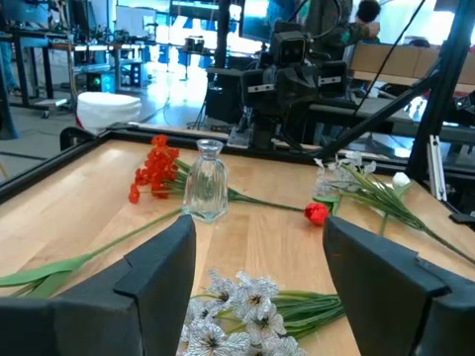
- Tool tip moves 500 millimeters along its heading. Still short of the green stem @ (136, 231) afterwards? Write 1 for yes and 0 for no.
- 0
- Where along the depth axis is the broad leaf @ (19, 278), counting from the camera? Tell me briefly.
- I'd estimate 298 millimeters.
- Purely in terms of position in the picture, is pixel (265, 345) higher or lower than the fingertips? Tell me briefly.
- Pixel (265, 345) is lower in the picture.
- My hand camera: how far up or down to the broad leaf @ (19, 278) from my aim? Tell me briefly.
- Moving 132 millimeters down aligns it.
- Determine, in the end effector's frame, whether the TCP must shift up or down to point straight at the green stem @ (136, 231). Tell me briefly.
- Move down.
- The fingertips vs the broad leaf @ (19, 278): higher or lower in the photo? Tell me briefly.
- The fingertips are higher in the photo.
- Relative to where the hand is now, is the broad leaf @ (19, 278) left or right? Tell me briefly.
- Left, as far as I can tell.
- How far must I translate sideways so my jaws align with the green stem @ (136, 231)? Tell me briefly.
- From here, 139 millimeters to the left.
